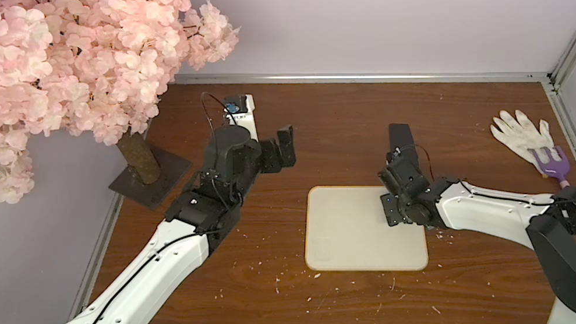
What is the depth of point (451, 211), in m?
0.642
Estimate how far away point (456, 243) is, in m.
0.917
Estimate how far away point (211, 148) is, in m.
0.574
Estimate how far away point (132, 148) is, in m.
0.914
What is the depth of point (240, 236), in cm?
93.7
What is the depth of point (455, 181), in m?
0.679
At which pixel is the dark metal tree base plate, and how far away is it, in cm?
(127, 185), 102.4 cm
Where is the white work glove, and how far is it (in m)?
(515, 133), 1.103 m
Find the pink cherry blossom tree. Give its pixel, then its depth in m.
(120, 19), 0.652 m
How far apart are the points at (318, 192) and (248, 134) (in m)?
0.418
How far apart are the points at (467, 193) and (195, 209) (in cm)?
39.6
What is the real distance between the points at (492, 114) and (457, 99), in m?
0.103
